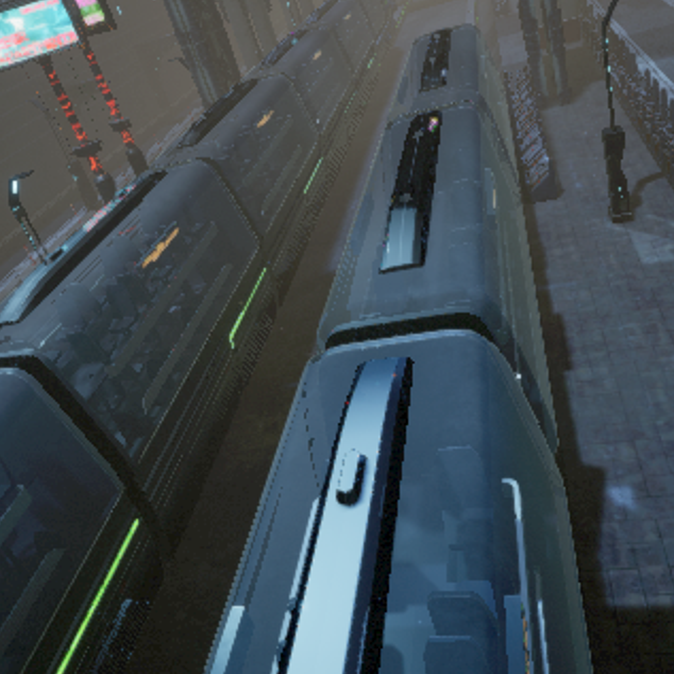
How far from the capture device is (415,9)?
6254 centimetres

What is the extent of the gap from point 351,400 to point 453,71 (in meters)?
18.0

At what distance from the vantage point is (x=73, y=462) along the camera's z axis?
11.1 metres

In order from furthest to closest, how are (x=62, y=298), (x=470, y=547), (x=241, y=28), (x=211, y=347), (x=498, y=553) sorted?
(x=241, y=28) → (x=211, y=347) → (x=62, y=298) → (x=498, y=553) → (x=470, y=547)

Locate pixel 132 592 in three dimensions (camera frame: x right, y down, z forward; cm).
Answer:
(-328, 406, 1146)

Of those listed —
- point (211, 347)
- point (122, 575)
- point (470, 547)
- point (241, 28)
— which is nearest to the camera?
point (470, 547)

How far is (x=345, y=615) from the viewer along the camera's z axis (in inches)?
179

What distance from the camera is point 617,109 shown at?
2422cm

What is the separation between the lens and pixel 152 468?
12283 mm

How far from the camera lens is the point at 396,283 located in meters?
10.6

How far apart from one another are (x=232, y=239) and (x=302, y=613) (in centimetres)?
1415

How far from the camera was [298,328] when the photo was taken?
66.5 feet

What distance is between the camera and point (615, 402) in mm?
12589

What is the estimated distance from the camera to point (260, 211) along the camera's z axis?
20847mm

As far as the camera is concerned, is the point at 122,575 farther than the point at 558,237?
No

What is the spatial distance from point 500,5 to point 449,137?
36.1m

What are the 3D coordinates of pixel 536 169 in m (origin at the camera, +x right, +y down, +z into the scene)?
(6.25, -5.30, 20.72)

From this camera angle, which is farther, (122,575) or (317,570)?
(122,575)

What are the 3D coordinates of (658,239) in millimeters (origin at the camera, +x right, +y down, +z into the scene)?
(7957, -2468, 16526)

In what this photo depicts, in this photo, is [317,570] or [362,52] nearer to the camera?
[317,570]

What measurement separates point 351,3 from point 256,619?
3384 cm

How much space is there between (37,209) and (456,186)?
30.5 m

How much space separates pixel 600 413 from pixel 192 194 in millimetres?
11002
